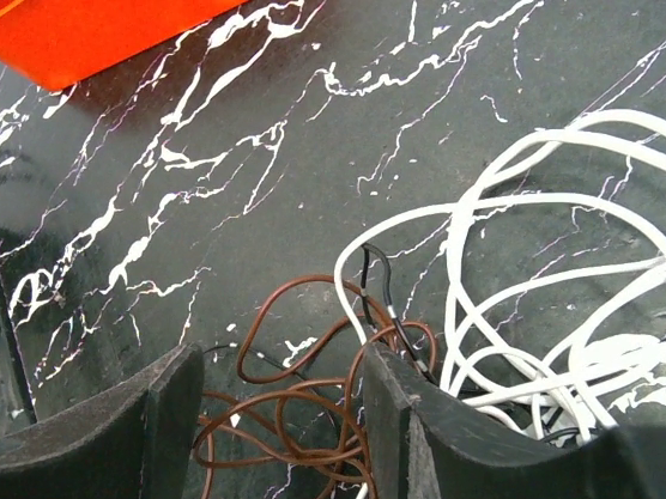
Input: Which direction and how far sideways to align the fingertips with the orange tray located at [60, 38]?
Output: Left 118 mm
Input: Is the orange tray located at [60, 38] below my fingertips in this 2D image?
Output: No
